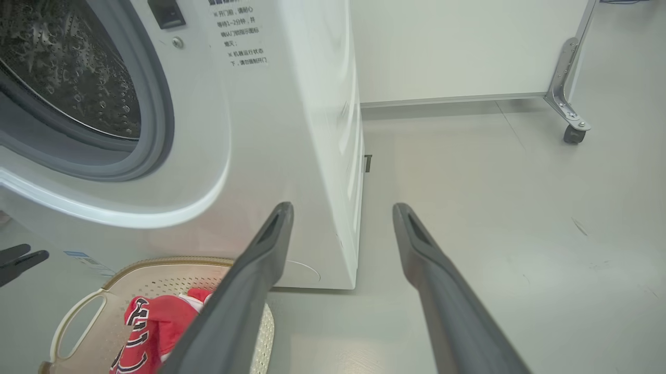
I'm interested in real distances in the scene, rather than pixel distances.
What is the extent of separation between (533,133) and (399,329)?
70.2 cm

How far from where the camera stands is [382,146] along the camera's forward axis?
81.4 cm

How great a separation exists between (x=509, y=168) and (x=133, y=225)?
80.7cm

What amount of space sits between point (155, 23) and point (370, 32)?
655 mm

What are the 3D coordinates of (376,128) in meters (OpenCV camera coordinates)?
(0.161, -0.278, 0.901)

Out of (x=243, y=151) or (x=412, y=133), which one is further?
(x=412, y=133)

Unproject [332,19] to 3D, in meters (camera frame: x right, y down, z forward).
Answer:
(0.002, -0.240, 0.323)

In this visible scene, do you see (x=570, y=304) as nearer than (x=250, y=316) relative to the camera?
No

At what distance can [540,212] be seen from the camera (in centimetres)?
53.6

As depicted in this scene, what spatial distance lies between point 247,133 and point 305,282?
11.69 inches

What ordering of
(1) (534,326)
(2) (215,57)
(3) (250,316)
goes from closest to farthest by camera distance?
1. (3) (250,316)
2. (2) (215,57)
3. (1) (534,326)

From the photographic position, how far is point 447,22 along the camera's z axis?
0.65 meters

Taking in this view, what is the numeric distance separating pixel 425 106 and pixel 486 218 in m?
0.56

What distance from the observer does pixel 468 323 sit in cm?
6.0

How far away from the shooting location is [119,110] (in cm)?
50.8

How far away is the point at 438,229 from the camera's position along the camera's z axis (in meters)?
0.55

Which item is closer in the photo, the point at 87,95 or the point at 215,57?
the point at 215,57

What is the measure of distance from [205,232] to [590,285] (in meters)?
0.63

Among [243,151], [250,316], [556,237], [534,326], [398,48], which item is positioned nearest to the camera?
[250,316]

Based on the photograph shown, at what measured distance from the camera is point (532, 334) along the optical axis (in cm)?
37.9

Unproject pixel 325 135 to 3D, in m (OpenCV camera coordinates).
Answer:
(-0.006, -0.074, 0.266)

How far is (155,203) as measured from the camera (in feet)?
1.15

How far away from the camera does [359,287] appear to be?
48.6 cm
